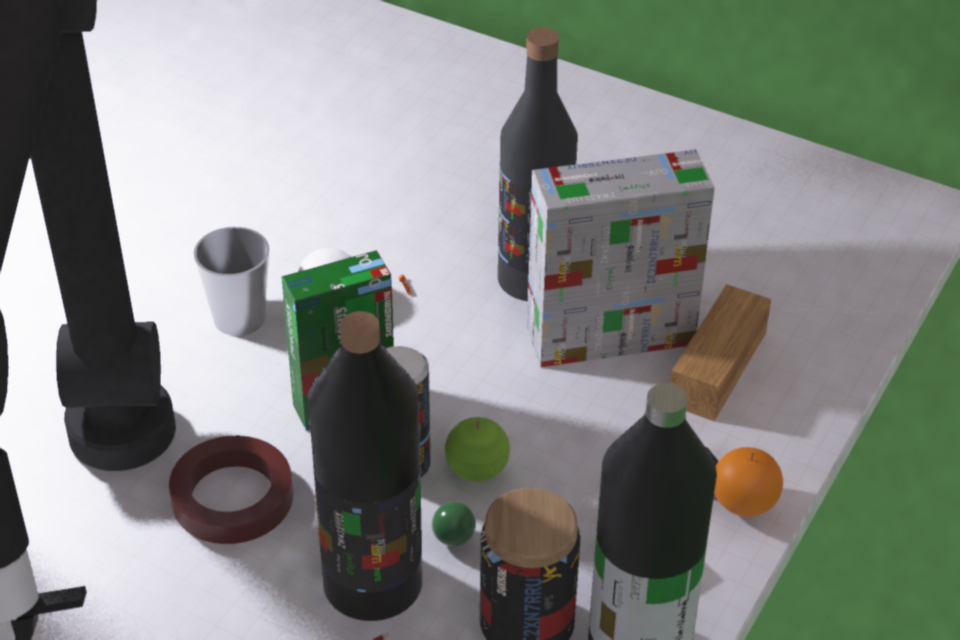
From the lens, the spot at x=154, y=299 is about 186 cm away.
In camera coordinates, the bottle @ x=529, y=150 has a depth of 173 cm.
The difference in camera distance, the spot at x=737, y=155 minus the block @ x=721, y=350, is 30 cm.
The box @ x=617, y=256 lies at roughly 171 cm from the camera.
